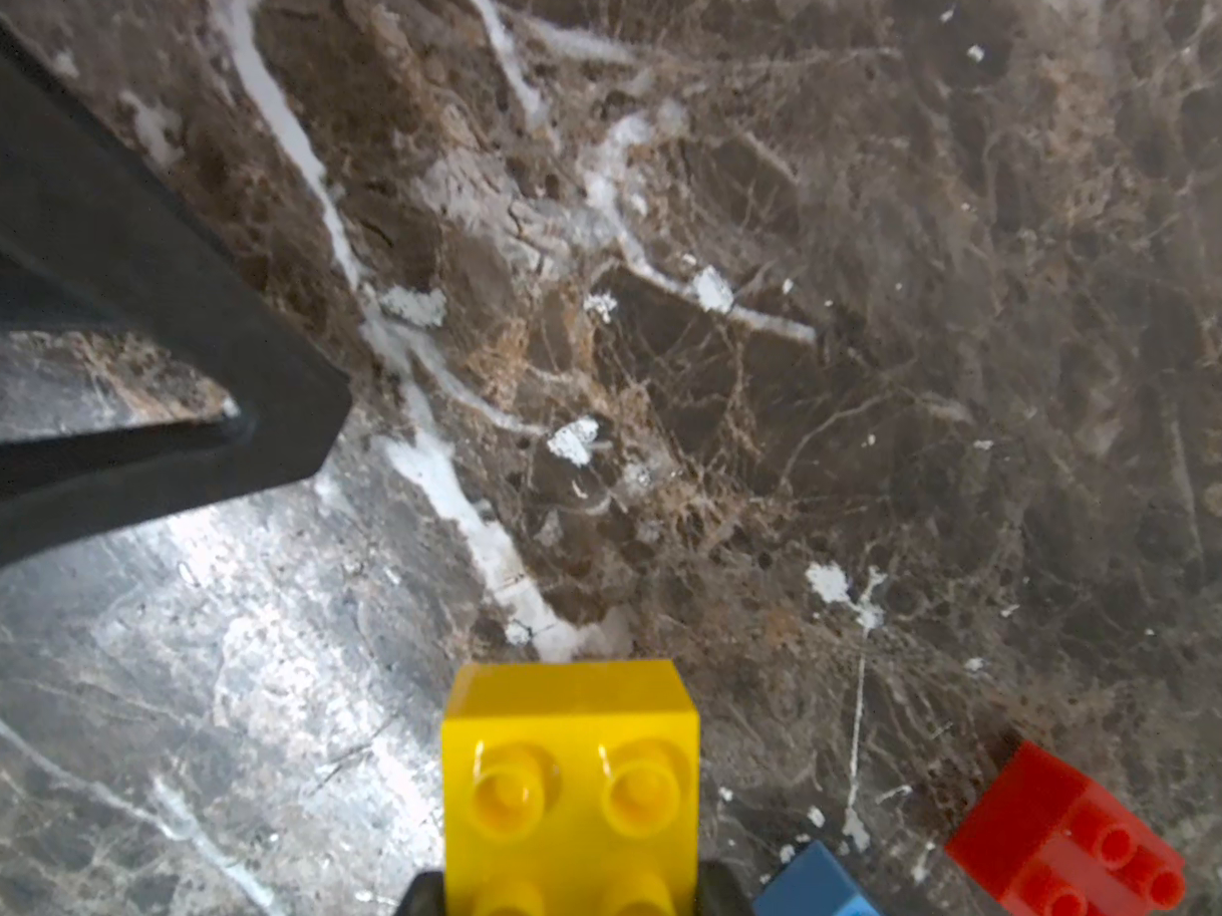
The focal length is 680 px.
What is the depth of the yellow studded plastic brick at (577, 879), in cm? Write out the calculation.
True size ≈ 3.1 cm
Opposite edges: (445, 883), (694, 877)
Size in pixels = √((694 - 445)² + (883 - 877)²) = 249 px
Depth = focal length · true size / size in pixels = 680 · 3.1 / 249 = 8.5 cm
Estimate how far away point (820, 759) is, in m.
0.154
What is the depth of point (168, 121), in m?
0.121
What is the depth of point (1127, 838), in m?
0.139
